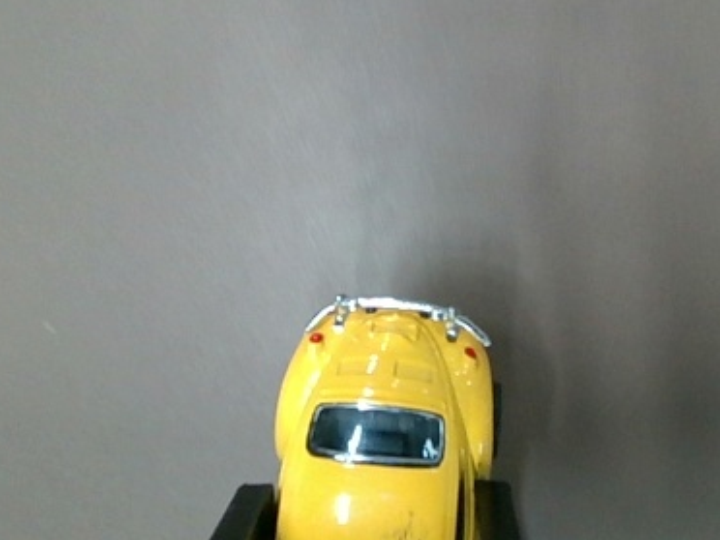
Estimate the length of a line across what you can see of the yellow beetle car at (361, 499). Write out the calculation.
Real size ≈ 3.7 cm
Edges: (280, 494), (473, 506)
Size in the image = √((473 − 280)² + (506 − 494)²) = 193 px
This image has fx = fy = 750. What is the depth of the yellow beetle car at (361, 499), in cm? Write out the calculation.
Depth = focal length × real size / size in the image = 750 × 3.7 / 193 = 14.4 cm
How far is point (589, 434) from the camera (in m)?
0.215
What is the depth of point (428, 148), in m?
0.218
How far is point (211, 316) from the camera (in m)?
0.225
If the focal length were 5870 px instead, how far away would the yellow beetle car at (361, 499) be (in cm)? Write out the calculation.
Depth = focal length × real size / size in the image = 5870 × 3.7 / 193 = 112.5 cm
